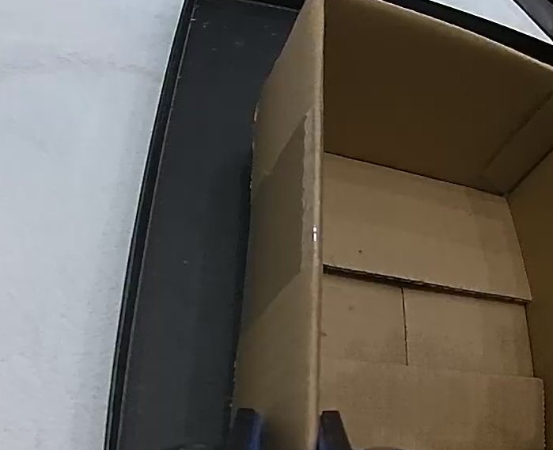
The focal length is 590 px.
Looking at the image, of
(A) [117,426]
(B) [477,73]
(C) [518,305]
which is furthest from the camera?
(C) [518,305]

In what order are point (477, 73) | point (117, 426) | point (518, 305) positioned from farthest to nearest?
point (518, 305)
point (477, 73)
point (117, 426)

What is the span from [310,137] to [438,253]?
4.82 inches

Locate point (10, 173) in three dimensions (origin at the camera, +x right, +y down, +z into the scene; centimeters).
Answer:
(-12.5, -2.7, 25.9)

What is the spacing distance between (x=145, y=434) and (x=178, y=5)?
262mm

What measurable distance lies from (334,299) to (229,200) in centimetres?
6.9

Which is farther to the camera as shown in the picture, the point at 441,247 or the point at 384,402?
the point at 441,247

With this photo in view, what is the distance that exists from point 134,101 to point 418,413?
8.16 inches

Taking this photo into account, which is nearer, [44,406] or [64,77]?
[44,406]

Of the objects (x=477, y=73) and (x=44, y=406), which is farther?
(x=477, y=73)

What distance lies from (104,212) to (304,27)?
0.394ft

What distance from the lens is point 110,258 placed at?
24.7 centimetres

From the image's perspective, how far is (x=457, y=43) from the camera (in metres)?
0.231

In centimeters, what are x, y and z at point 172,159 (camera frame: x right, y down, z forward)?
(-5.0, -3.2, 28.1)

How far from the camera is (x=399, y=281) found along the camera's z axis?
0.862 ft

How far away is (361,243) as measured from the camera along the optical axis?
0.869 feet

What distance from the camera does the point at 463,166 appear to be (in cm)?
28.6

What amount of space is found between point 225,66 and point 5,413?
21.6 centimetres

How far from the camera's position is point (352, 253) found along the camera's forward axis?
26.1 centimetres

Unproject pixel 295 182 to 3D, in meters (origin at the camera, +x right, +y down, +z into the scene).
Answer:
(0.006, -0.013, 0.180)

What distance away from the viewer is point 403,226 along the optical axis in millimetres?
276

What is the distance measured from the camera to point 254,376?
172 millimetres

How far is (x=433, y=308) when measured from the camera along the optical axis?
0.857 feet
